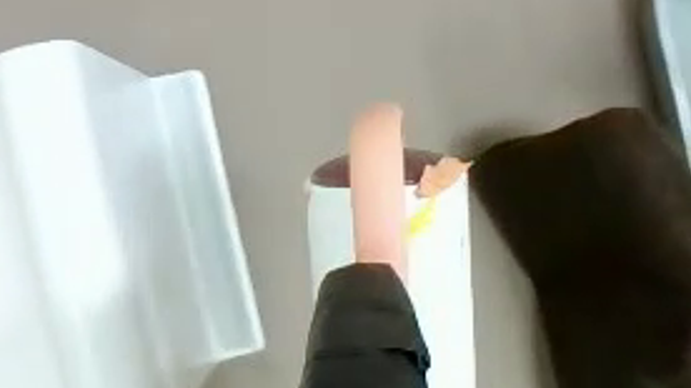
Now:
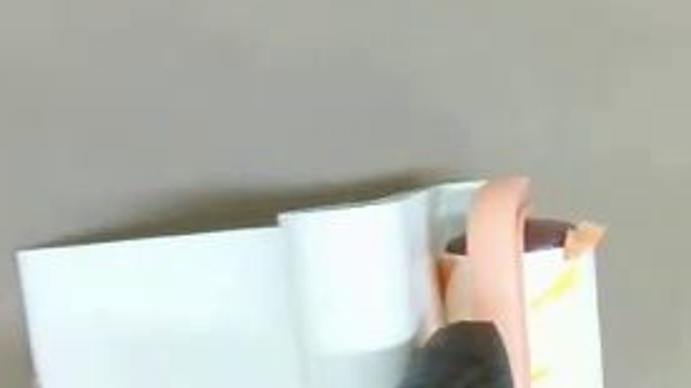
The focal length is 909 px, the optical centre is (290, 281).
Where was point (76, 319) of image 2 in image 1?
out of view
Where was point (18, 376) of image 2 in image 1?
out of view
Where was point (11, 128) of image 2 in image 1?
out of view
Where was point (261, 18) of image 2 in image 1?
out of view
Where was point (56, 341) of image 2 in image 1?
out of view
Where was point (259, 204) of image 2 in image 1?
out of view
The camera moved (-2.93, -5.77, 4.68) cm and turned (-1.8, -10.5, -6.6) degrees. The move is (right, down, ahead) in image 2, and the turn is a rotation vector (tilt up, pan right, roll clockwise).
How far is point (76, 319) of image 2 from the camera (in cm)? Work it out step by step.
Same point in image 1: out of view, so can't triangulate
Estimated depth ≈ 23.1 cm
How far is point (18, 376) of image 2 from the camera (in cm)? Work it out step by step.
Same point in image 1: out of view, so can't triangulate
Estimated depth ≈ 24.1 cm
